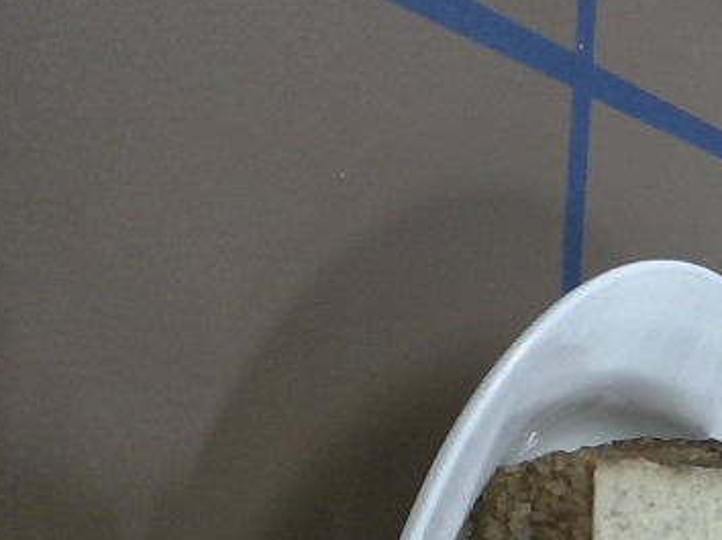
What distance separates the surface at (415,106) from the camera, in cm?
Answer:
21.7
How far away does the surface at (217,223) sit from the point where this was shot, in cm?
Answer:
17.7
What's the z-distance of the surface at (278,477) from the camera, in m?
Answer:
0.187
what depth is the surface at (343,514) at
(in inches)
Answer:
7.9
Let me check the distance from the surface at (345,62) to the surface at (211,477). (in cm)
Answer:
9.0
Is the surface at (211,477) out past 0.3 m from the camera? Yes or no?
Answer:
no
